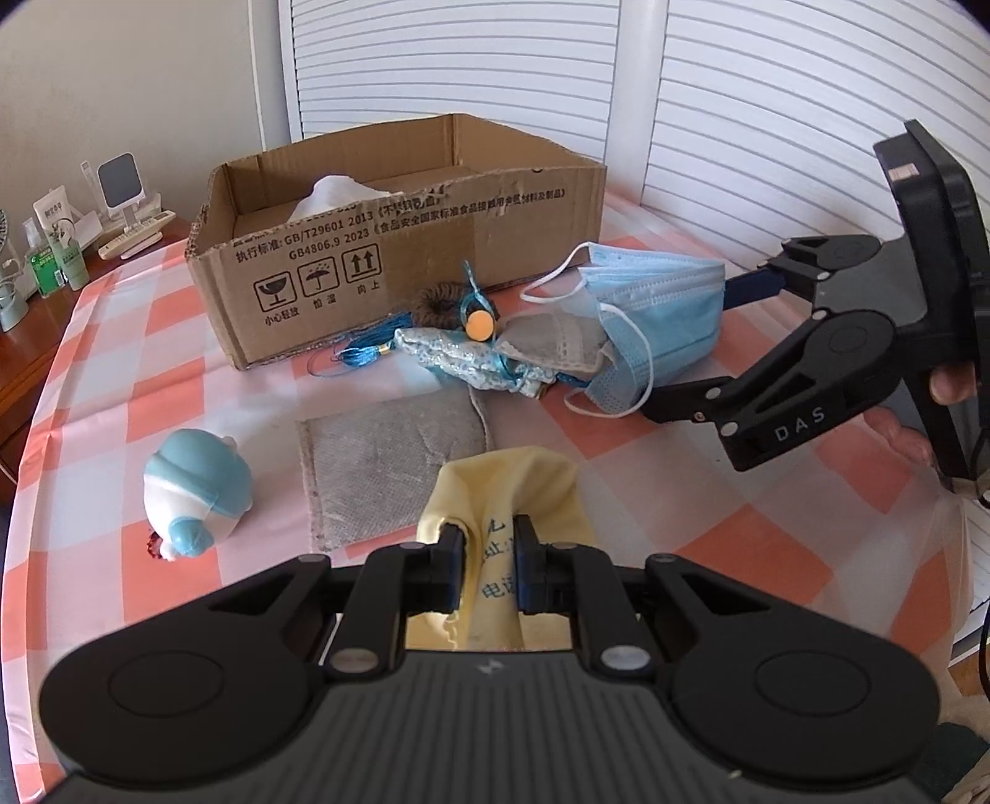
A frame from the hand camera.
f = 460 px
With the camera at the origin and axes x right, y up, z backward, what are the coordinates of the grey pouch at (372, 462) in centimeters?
(-4.7, -1.9, -18.0)
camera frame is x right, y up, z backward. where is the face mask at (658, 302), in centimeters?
(8.3, 5.6, -21.4)
